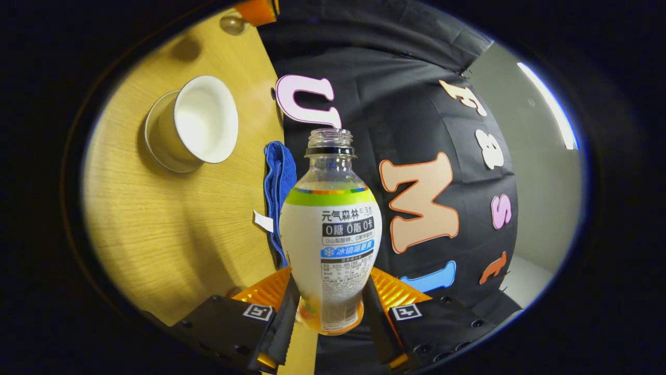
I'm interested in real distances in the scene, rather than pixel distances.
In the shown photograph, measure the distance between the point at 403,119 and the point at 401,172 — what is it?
0.996ft

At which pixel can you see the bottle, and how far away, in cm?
(331, 229), 7.8 cm

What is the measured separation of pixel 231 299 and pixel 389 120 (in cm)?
82.2

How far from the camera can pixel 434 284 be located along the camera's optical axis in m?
0.543

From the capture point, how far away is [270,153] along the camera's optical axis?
437 millimetres

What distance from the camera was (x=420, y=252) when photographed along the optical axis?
22.90 inches

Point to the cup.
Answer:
[200,125]

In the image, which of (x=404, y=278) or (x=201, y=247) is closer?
(x=201, y=247)

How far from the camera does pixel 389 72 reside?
2.359 ft

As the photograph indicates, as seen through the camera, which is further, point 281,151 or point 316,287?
point 281,151

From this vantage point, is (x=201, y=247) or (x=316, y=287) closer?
(x=316, y=287)

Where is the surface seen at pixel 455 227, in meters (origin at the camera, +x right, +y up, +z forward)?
(0.542, -0.183, 0.586)

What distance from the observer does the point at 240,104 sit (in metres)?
0.321

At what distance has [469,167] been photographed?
621 mm

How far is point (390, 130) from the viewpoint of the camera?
0.670m

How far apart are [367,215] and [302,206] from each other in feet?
0.112

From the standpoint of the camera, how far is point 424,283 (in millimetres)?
549

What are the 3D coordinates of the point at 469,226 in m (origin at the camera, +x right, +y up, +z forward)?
(0.638, -0.188, 0.583)

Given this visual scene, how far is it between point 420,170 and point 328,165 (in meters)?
0.656
